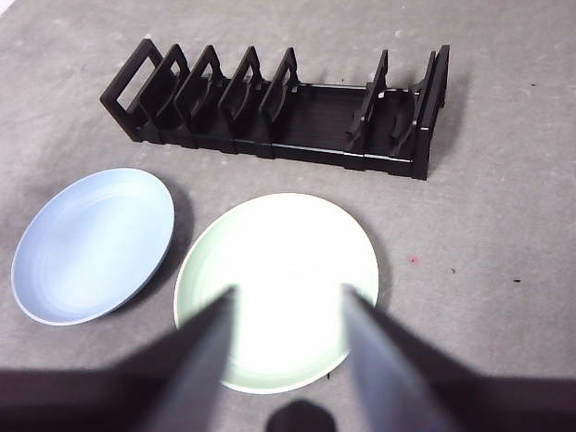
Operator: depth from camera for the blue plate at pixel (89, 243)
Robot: About 511 millimeters
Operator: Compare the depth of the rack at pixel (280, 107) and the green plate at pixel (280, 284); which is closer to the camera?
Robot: The green plate
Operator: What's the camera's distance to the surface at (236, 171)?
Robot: About 520 millimeters
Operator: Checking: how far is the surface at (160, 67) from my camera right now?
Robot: About 541 millimeters
